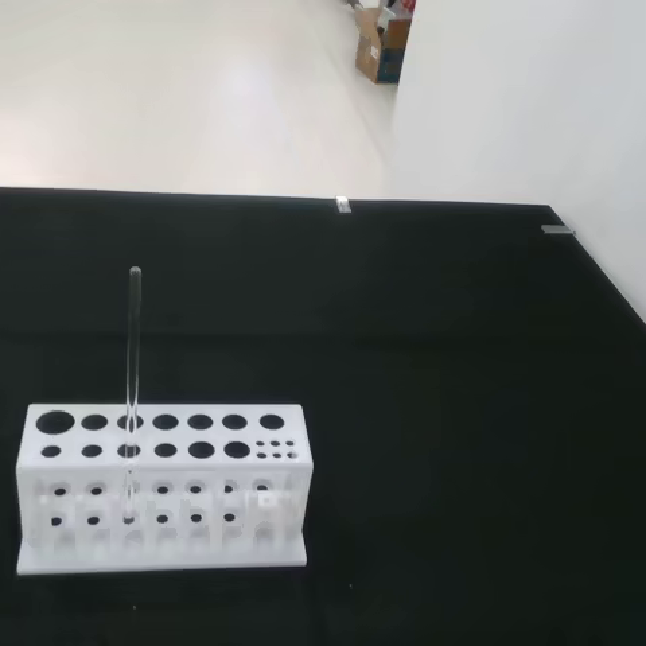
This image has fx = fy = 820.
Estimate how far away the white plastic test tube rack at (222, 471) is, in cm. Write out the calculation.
Actual size ≈ 22.7 cm
Opposite edges: (19, 489), (308, 489)
Size in pixels = 308 − 19 = 289 px
Depth = focal length × actual size ÷ size in pixels = 820 × 22.7 ÷ 289 = 64.4 cm
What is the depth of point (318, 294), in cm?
100.6
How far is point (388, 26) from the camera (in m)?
3.566
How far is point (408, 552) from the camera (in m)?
0.705
